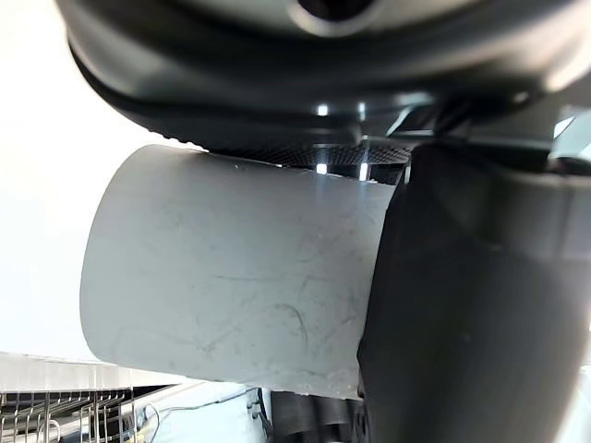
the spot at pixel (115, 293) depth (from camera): 0.067 m
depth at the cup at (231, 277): 0.067 m
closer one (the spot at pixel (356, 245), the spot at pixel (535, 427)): the spot at pixel (535, 427)
